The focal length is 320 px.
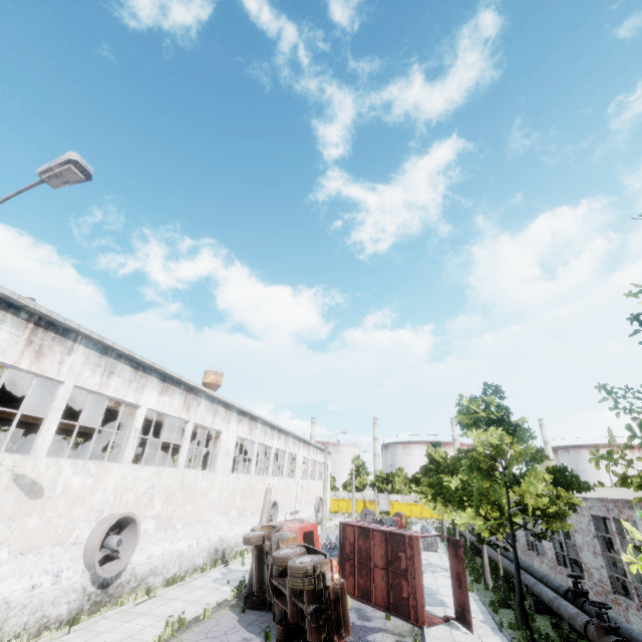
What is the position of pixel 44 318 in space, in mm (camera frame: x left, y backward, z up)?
(10029, -11648, 91)

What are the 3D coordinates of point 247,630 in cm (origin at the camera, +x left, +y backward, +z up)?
(276, -1201, -1158)

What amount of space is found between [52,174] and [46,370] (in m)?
8.73

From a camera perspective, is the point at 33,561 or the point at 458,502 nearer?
the point at 33,561

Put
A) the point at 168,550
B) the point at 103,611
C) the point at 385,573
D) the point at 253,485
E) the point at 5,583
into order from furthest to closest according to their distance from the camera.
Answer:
the point at 253,485
the point at 168,550
the point at 385,573
the point at 103,611
the point at 5,583

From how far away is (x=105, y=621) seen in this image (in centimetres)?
1216

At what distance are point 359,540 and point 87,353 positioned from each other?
15.7 meters

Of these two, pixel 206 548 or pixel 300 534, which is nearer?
pixel 300 534

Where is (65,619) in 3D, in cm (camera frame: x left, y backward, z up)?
(928, -1167, -1085)

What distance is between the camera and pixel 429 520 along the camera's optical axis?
191 feet

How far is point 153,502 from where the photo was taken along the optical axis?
52.8 ft

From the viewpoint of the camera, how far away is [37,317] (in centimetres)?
1142

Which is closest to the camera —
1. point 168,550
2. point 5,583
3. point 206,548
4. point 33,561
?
point 5,583

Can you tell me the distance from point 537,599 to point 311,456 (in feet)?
102

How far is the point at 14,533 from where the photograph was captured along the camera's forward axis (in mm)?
10336

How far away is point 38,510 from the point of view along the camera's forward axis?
11.0 m

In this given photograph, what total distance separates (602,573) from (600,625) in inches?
307

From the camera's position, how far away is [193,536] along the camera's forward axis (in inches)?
741

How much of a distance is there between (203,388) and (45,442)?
29.3ft

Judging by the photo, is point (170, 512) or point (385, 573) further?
point (170, 512)

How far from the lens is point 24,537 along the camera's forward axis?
10594 millimetres

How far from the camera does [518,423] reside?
14359 millimetres

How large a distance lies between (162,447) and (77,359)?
102ft
